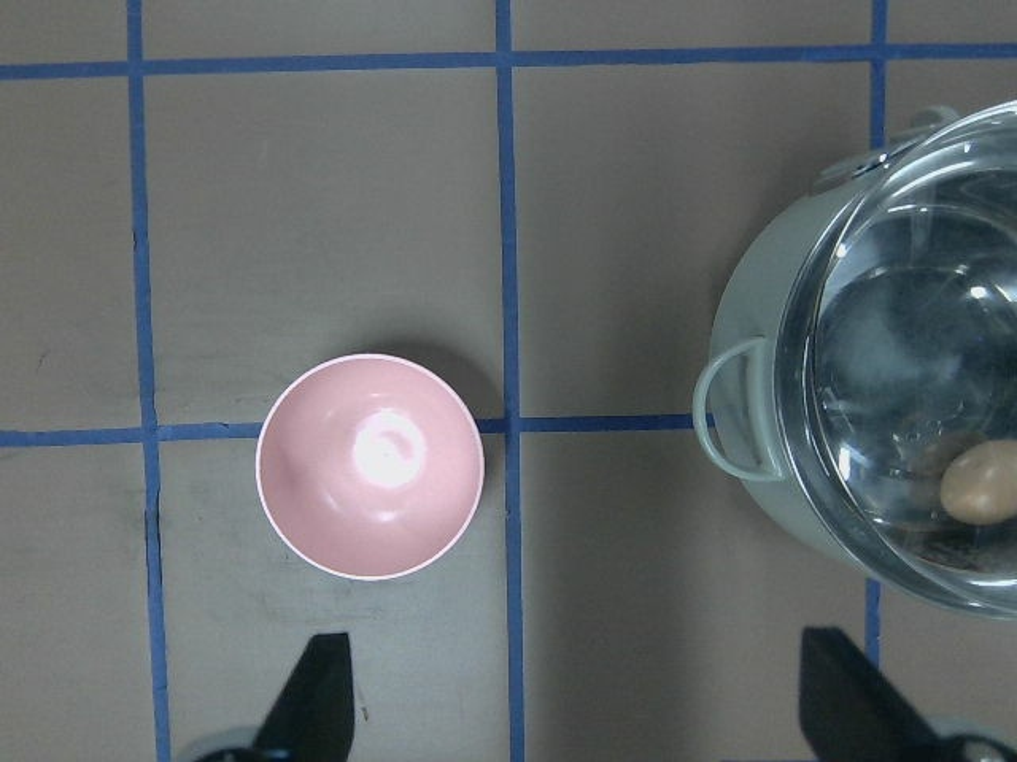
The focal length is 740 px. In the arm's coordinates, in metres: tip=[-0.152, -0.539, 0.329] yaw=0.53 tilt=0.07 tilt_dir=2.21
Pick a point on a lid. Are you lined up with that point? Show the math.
Lid: at (898, 334)
Going straight down, the gripper lands at: (536, 453)
Gap right in the picture ≈ 0.216 m
Gap up in the picture ≈ 0.075 m
Picture right, in the arm's axes = (cos(yaw), sin(yaw)) = (cos(0.53), sin(0.53)) = (0.863, 0.506)
Picture up, in the arm's axes = (-sin(yaw), cos(yaw)) = (-0.506, 0.863)
Move = gap right × picture right + gap up × picture up = 0.216 × (0.863, 0.506) + 0.075 × (-0.506, 0.863) = (0.148, 0.174) m
Goal = tip + move = (-0.152, -0.539) + (0.148, 0.174) = (-0.004, -0.365) m
Distance to move = √(0.148² + 0.174²) = 0.228 m
Lined up (within 0.02 m)? 0.228 ≥ 0.02, so no
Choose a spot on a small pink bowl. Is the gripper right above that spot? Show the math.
Small pink bowl: at (369, 467)
Going straight down, the gripper lands at: (536, 453)
Gap right in the picture ≈ -0.110 m
Gap up in the picture ≈ -0.007 m
Picture right, in the arm's axes = (cos(yaw), sin(yaw)) = (cos(0.53), sin(0.53)) = (0.863, 0.506)
Picture up, in the arm's axes = (-sin(yaw), cos(yaw)) = (-0.506, 0.863)
Move = gap right × picture right + gap up × picture up = -0.110 × (0.863, 0.506) + (-0.007) × (-0.506, 0.863) = (-0.091, -0.062) m
Goal = tip + move = (-0.152, -0.539) + (-0.091, -0.062) = (-0.243, -0.601) m
Distance to move = √((-0.091)² + (-0.062)²) = 0.110 m
Lined up (within 0.02 m)? 0.110 ≥ 0.02, so no
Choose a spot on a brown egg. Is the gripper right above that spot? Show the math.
Brown egg: at (979, 480)
Going straight down, the gripper lands at: (536, 453)
Gap right in the picture ≈ 0.251 m
Gap up in the picture ≈ -0.009 m
Picture right, in the arm's axes = (cos(yaw), sin(yaw)) = (cos(0.53), sin(0.53)) = (0.863, 0.506)
Picture up, in the arm's axes = (-sin(yaw), cos(yaw)) = (-0.506, 0.863)
Move = gap right × picture right + gap up × picture up = 0.251 × (0.863, 0.506) + (-0.009) × (-0.506, 0.863) = (0.221, 0.119) m
Goal = tip + move = (-0.152, -0.539) + (0.221, 0.119) = (0.069, -0.420) m
Distance to move = √(0.221² + 0.119²) = 0.251 m
Lined up (within 0.02 m)? 0.251 ≥ 0.02, so no
